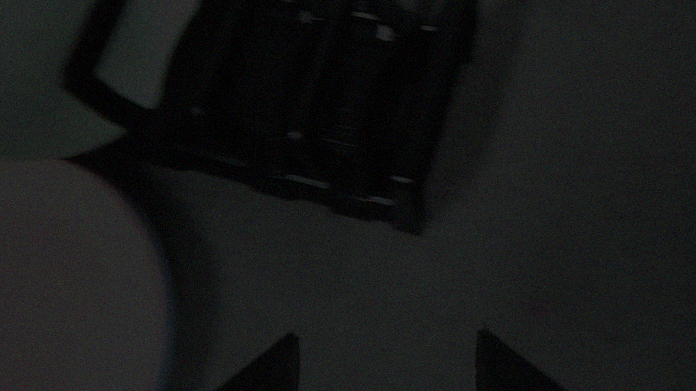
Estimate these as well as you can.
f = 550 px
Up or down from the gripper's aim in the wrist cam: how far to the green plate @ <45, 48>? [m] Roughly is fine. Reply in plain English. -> Around 0.05 m up, I think.
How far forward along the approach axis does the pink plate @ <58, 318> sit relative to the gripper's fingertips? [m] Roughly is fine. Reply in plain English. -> It's 0.15 m.
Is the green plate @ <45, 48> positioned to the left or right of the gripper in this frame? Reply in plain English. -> From what I can see, left.
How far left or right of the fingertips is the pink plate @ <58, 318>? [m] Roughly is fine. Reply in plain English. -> It's 0.18 m to the left.
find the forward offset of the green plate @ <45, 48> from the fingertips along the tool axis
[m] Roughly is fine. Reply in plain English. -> Close to 0.21 m.
